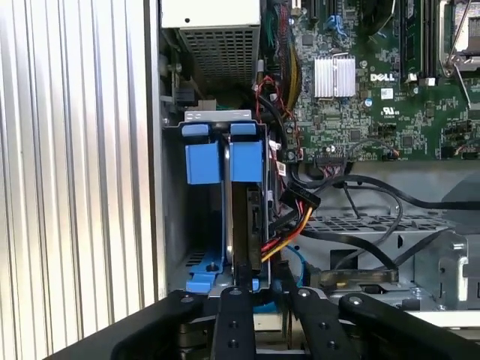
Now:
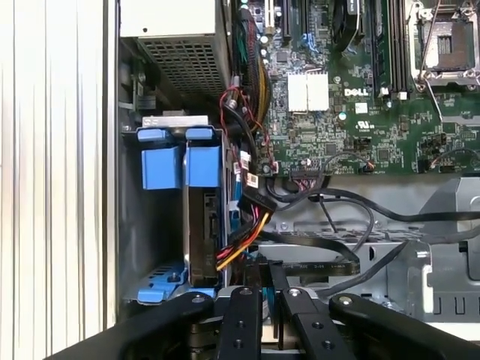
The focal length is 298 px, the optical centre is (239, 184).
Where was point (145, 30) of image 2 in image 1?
[187, 20]
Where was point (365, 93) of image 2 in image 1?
[391, 78]
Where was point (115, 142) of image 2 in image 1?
[159, 137]
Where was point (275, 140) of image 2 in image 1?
[300, 126]
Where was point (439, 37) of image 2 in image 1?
[470, 19]
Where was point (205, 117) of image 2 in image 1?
[249, 111]
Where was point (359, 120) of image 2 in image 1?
[384, 106]
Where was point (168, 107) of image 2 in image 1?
[199, 96]
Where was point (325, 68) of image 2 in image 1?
[352, 52]
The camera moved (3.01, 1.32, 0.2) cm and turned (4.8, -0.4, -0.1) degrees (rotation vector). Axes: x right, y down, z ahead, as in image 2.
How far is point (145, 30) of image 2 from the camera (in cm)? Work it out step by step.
Match in image 1: (187, 20)
Lens distortion: small
With the camera's turn undone = (187, 20) rotated by (-4.8, 0.4, 0.1) degrees = (191, 51)
Shift in x = 191 - 145 = 46 px
Pixels from centre = 191 - 239 = -48 px
Depth = (focal length * move right - pixels from centre * move ahead) / shift = (298 * 3.01 - (-48) * 0.2) / 46 = (896.98 - (-9.6)) / 46 = 906.58 / 46 = 19.7 cm
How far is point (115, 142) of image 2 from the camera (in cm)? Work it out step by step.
Match in image 1: (159, 137)
Lens distortion: small
With the camera's turn undone = (159, 137) rotated by (-4.8, 0.4, 0.1) degrees = (162, 162)
Shift in x = 162 - 115 = 47 px
Pixels from centre = 162 - 239 = -77 px
Depth = (focal length * move right - pixels from centre * move ahead) / shift = (298 * 3.01 - (-77) * 0.2) / 47 = (896.98 - (-15.4)) / 47 = 912.38 / 47 = 19.4 cm
